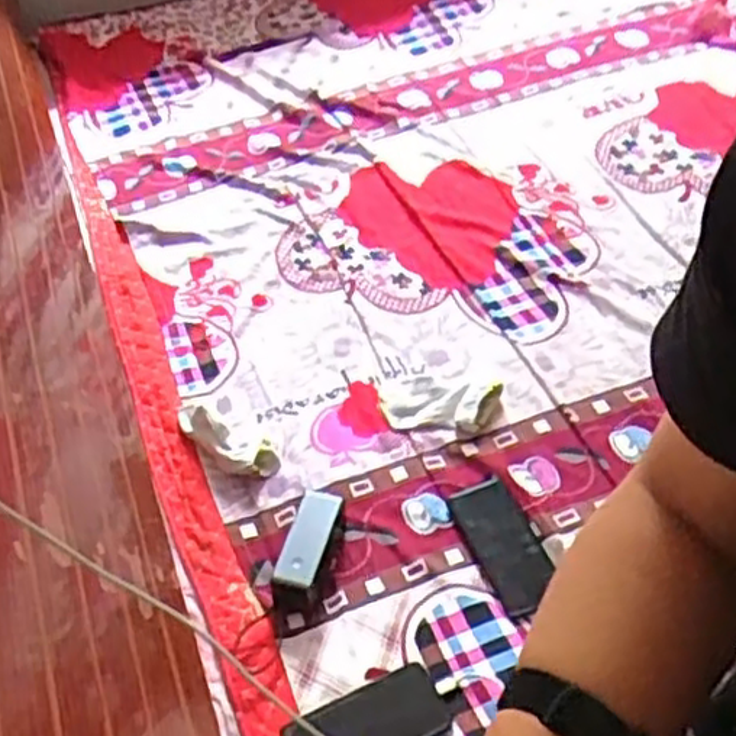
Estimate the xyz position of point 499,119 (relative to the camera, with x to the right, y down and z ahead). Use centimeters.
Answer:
(22.8, -43.4, 162.5)

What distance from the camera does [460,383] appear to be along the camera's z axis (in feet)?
3.960

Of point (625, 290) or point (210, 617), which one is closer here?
point (210, 617)

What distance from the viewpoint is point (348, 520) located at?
1089mm

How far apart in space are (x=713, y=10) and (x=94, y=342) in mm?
1372

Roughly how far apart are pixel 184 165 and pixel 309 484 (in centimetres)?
68.7

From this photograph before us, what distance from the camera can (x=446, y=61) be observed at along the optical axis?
1.818 meters

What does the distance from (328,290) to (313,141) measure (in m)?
0.377

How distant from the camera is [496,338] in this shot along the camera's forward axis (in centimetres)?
127.6

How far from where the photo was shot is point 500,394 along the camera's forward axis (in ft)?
3.920

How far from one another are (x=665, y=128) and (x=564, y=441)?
2.337 feet

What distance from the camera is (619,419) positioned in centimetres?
117.3

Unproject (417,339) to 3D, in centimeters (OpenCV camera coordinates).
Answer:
(6.9, -3.9, 128.2)

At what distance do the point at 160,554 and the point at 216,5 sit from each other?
4.336 feet

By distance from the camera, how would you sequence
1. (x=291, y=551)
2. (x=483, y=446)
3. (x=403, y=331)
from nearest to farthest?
1. (x=291, y=551)
2. (x=483, y=446)
3. (x=403, y=331)

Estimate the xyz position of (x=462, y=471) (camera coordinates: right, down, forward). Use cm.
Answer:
(11.6, 12.8, 113.0)

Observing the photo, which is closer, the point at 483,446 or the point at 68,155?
the point at 483,446

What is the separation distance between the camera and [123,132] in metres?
1.602

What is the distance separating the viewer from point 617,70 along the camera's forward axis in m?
1.746

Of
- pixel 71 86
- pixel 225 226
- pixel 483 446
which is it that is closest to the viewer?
pixel 483 446

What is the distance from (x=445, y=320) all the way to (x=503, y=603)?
442 millimetres

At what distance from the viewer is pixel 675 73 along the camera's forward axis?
68.27 inches

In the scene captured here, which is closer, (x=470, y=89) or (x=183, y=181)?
(x=183, y=181)
